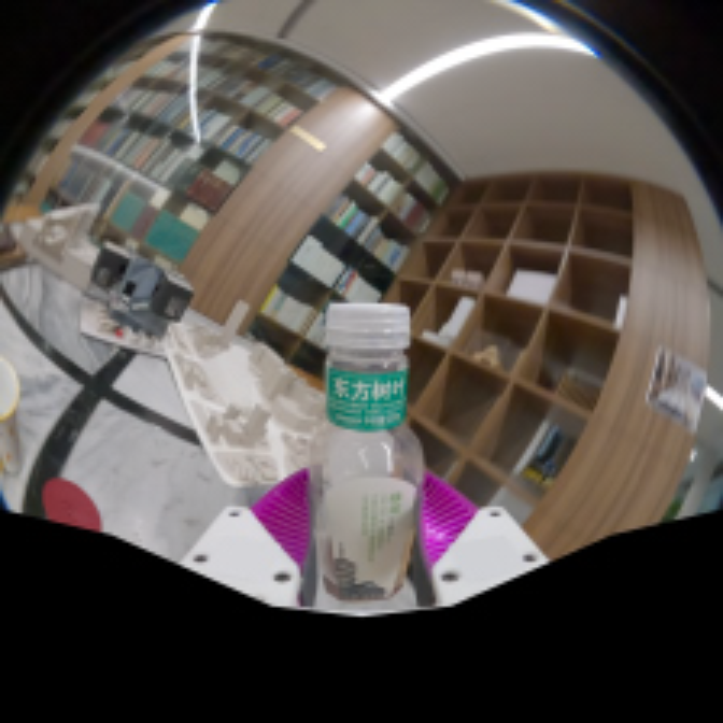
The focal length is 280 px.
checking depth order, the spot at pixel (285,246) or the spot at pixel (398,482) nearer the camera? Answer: the spot at pixel (398,482)
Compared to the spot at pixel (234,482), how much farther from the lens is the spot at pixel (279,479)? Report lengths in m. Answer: 0.10 metres
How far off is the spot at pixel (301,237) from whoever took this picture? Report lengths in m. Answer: 2.16 metres
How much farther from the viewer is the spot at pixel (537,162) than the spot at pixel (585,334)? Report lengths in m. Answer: 0.48 metres
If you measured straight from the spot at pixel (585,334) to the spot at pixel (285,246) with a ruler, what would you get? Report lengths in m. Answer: 2.28 metres
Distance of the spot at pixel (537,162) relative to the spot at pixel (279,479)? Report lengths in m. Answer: 3.11 metres
